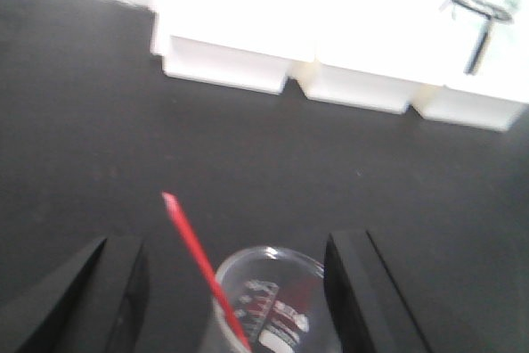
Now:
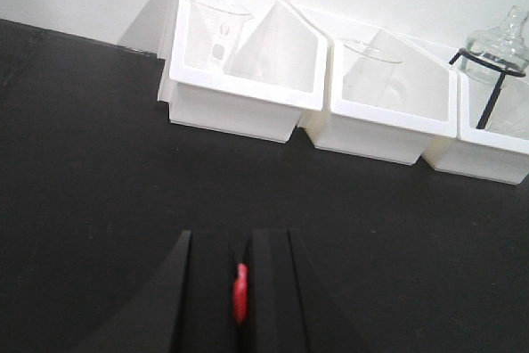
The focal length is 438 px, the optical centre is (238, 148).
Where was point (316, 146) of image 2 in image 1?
[308, 97]
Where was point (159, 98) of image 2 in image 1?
[154, 51]
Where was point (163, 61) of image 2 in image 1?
[155, 14]
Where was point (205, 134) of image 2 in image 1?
[200, 86]
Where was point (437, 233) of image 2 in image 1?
[420, 175]
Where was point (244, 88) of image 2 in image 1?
[236, 40]
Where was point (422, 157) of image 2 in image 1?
[412, 106]
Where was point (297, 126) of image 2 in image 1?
[289, 77]
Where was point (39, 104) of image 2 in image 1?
[39, 59]
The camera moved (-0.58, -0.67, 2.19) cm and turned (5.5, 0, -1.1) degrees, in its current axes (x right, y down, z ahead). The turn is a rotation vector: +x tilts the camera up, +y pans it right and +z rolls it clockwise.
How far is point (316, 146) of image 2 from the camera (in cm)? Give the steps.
In image 1: (308, 97)
Lens distortion: small
Without the rotation = (308, 97) rotated by (-5.5, 0, 1.1) degrees = (308, 141)
Disparity in x = 308 - 316 = -8 px, too small to triangulate
Depth ~ 48.7 cm
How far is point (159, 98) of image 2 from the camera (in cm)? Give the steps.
In image 1: (154, 51)
Lens distortion: small
Without the rotation = (154, 51) rotated by (-5.5, 0, 1.1) degrees = (157, 93)
Disparity in y = 93 - 98 = -5 px, too small to triangulate
Depth ~ 47.1 cm
